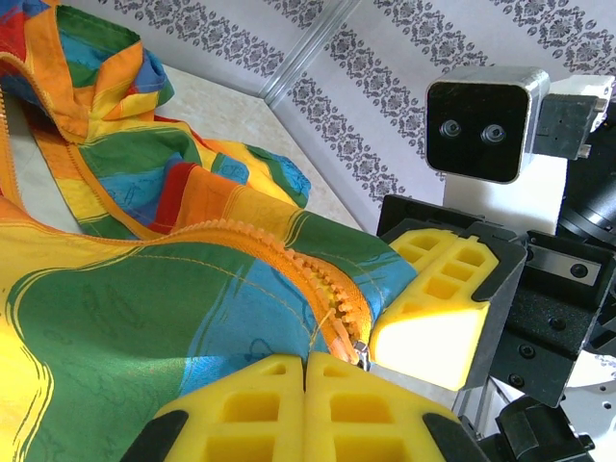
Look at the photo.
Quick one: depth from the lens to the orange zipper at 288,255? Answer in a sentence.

Relative to the camera, the orange zipper at 288,255 sits at a depth of 10.0 centimeters.

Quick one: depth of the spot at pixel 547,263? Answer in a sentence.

Relative to the camera, the spot at pixel 547,263 sits at a depth of 15.9 centimeters.

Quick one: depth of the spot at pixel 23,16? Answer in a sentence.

Relative to the camera, the spot at pixel 23,16 sits at a depth of 37.9 centimeters.

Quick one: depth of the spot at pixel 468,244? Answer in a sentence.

Relative to the camera, the spot at pixel 468,244 sits at a depth of 14.7 centimeters.

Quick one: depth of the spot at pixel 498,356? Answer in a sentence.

Relative to the camera, the spot at pixel 498,356 sits at a depth of 16.8 centimeters.

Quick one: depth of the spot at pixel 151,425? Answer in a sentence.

Relative to the camera, the spot at pixel 151,425 sits at a depth of 6.1 centimeters.

